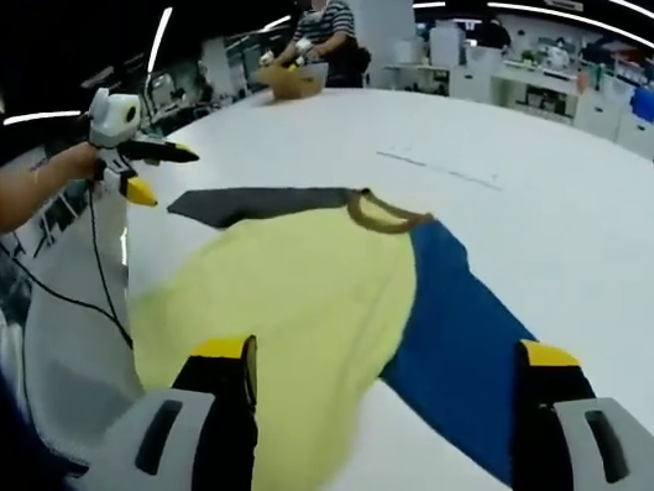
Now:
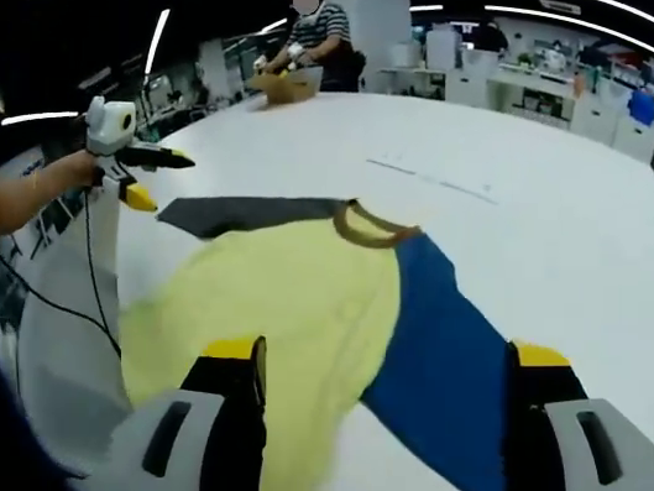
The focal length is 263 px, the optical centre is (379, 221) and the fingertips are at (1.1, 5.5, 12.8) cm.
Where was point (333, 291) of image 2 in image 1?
[347, 276]
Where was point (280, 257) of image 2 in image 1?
[295, 244]
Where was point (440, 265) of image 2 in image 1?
[453, 249]
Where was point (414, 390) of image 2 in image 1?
[432, 367]
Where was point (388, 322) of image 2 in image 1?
[405, 304]
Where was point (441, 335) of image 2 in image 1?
[457, 315]
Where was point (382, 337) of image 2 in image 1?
[399, 318]
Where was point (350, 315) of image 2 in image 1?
[370, 296]
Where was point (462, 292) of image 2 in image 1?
[475, 275]
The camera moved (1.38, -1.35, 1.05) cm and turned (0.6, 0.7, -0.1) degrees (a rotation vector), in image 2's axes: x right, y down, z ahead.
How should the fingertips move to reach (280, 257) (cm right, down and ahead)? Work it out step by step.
Match in image 1: (295, 244)
Lens distortion: too large to triangulate
Estimated depth ~ 32.9 cm
Right of the camera ~ -13.2 cm
Down from the camera ~ 4.8 cm
Offset = (right, down, depth) - fingertips = (-13.2, 4.8, 32.9) - (1.1, 5.5, 12.8) = (-14.3, -0.7, 20.1) cm
Between the fingers? no
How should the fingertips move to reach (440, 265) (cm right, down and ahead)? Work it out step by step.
Match in image 1: (453, 249)
Lens distortion: small
Without the rotation = (453, 249) rotated by (-0.6, -0.7, 0.1) degrees = (450, 252)
Disparity in y = 252 - 265 = -13 px
Pixels from centre = 252 - 221 = 31 px
Depth = (focal length * move down - pixels from centre * move ahead) / disparity = (263 * (-1.35) - 31 * 1.05) / (-13) = (-355.05 - 32.55) / (-13) = -387.6 / (-13) = 29.8 cm
Right of the camera ~ 7.1 cm
Down from the camera ~ 5.1 cm
Offset = (right, down, depth) - fingertips = (7.1, 5.1, 29.8) - (1.1, 5.5, 12.8) = (6.0, -0.4, 17.0) cm
Between the fingers? no
